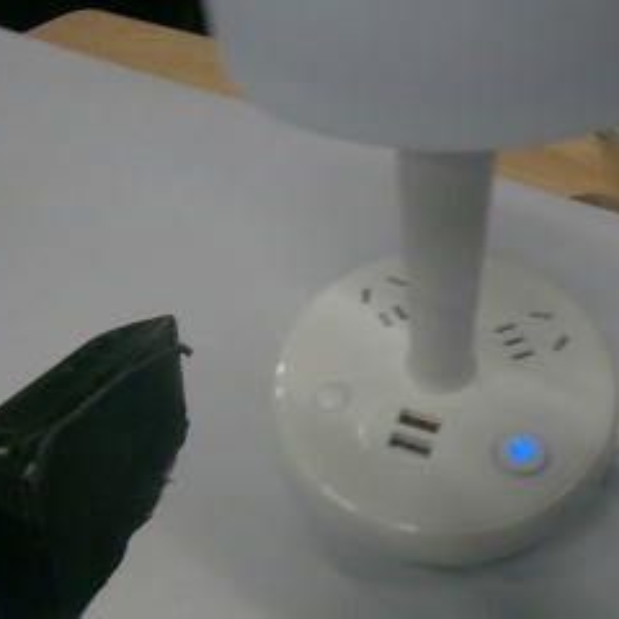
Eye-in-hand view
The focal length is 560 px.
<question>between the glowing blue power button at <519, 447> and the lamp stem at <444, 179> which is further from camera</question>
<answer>the glowing blue power button</answer>
